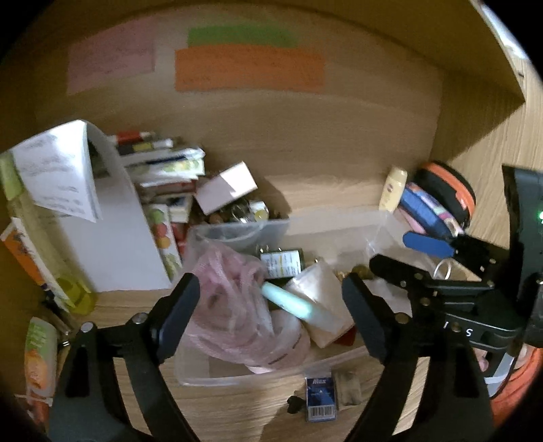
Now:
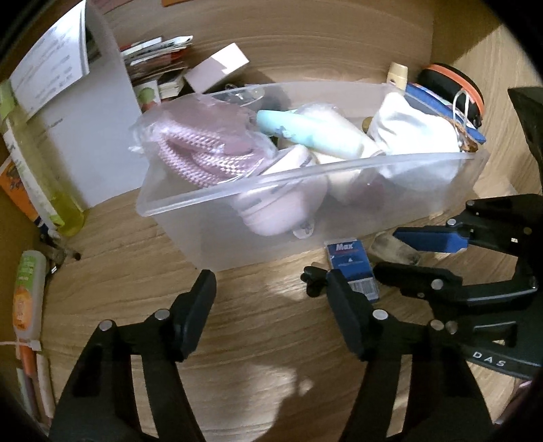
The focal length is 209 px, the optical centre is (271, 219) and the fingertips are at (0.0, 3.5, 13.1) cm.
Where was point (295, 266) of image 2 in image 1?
[278, 390]
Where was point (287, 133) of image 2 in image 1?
[285, 308]
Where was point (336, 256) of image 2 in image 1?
[312, 388]
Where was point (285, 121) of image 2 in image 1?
[284, 300]
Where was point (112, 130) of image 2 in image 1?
[125, 243]
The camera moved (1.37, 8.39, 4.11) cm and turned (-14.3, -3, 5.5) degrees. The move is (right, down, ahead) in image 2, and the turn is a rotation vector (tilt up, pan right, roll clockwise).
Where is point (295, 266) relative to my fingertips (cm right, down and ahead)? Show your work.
Same point in image 1: (278, 390)
Lens distortion: too large to triangulate
Estimated depth ≈ 13.9 cm
Right of the camera = (x − centre x) × depth ÷ focal length = (295 − 271) × 13.9 ÷ 209 = 1.6 cm
Down from the camera = (y − centre y) × depth ÷ focal length = (266 − 219) × 13.9 ÷ 209 = 3.1 cm
Offset = (right, down, depth) − fingertips = (1.6, 3.1, 13.9) − (0.0, 3.5, 13.1) = (1.6, -0.4, 0.8) cm
Between the fingers? maybe
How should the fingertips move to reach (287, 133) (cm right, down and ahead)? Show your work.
Same point in image 1: (285, 308)
Lens distortion: too large to triangulate
Estimated depth ≈ 12.5 cm
Right of the camera ≈ 1.1 cm
Down from the camera ≈ -5.5 cm
Offset = (right, down, depth) − fingertips = (1.1, -5.5, 12.5) − (0.0, 3.5, 13.1) = (1.1, -9.0, -0.6) cm
Between the fingers? no
